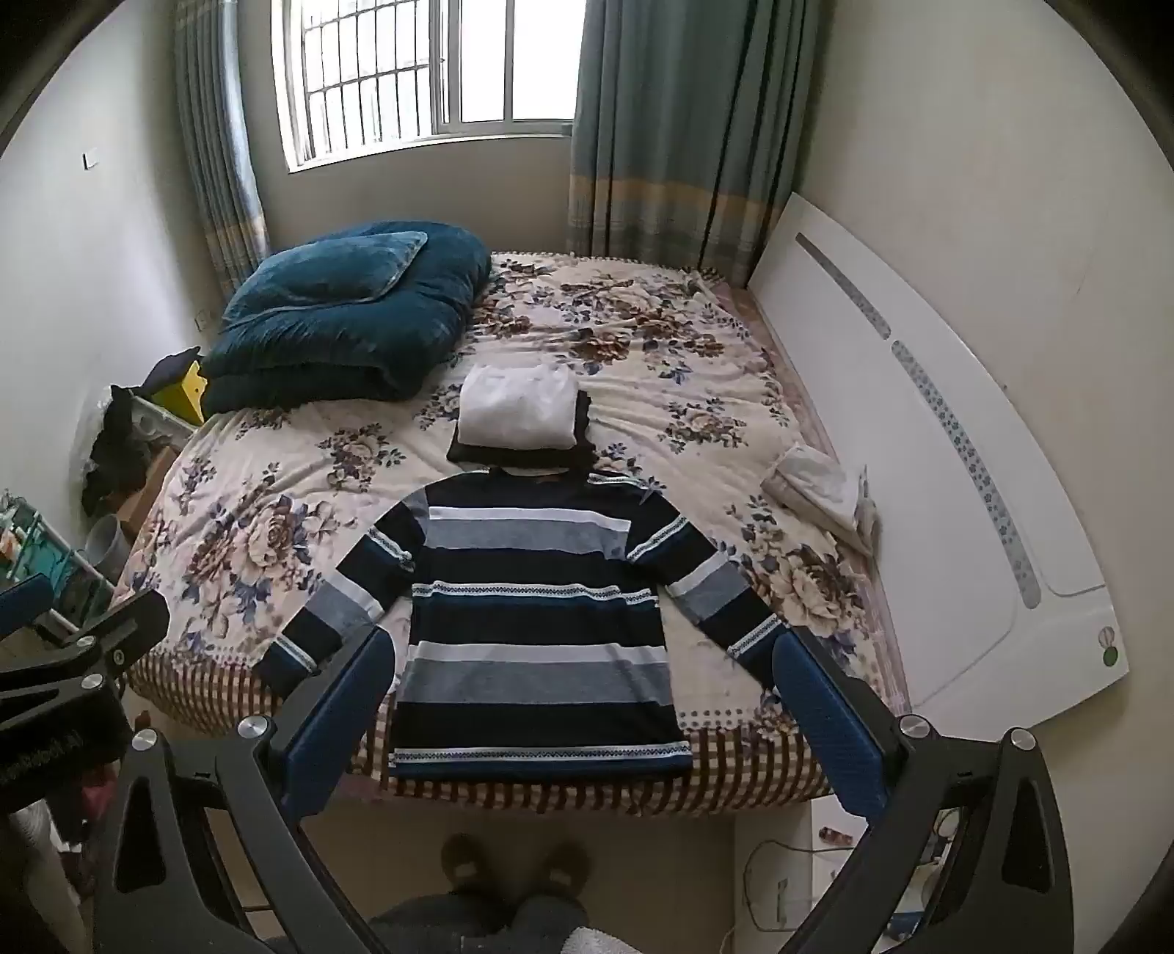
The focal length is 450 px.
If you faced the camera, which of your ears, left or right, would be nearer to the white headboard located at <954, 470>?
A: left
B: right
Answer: A
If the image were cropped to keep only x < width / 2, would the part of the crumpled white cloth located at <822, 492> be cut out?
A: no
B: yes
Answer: B
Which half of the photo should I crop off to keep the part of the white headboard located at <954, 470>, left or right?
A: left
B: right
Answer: A
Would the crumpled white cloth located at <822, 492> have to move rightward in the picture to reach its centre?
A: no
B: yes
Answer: A
